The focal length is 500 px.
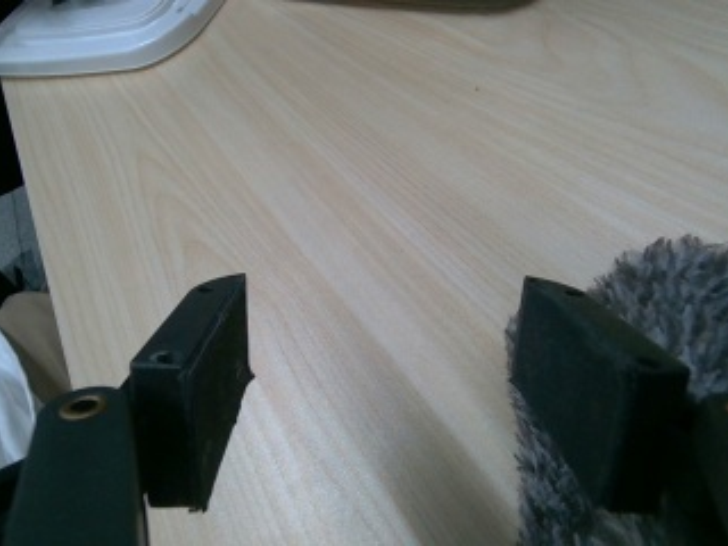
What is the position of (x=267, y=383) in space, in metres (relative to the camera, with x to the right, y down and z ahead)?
(-0.032, 0.037, 0.163)

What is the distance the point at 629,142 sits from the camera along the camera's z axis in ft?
0.57

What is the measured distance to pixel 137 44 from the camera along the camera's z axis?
312 mm

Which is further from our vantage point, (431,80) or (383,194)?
(431,80)

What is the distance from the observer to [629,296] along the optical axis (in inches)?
5.11

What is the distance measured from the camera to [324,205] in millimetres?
199

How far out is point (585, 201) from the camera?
0.17 meters

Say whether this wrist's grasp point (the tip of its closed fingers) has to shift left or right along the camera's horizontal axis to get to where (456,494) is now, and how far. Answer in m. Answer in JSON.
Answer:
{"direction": "right", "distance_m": 0.022}

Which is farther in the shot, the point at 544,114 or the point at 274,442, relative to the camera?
the point at 544,114

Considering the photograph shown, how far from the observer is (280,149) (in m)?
0.23

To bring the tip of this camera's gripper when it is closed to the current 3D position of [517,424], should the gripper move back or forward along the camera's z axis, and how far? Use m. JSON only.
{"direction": "forward", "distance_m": 0.021}

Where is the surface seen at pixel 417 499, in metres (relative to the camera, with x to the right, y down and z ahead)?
(0.014, 0.060, 0.131)

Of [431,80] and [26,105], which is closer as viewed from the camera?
[431,80]

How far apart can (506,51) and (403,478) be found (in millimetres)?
179

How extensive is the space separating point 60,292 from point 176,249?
2.43 inches

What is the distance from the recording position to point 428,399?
0.14 metres

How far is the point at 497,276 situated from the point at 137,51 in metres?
0.28

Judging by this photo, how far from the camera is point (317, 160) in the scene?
8.47 inches

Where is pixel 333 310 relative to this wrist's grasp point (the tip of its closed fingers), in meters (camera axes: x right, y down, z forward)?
(-0.013, 0.006, 0.058)

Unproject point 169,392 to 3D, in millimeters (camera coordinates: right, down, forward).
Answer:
(-27, 16, 66)

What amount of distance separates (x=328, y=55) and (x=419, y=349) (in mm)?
174

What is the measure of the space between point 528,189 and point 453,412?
3.23 inches

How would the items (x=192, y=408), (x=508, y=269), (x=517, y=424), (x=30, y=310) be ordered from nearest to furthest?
(x=192, y=408) → (x=517, y=424) → (x=508, y=269) → (x=30, y=310)

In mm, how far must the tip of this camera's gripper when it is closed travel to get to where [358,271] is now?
64

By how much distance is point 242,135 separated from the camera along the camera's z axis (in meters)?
0.24

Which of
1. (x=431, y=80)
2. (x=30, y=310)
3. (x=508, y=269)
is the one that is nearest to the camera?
(x=508, y=269)

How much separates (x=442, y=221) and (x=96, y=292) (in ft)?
0.50
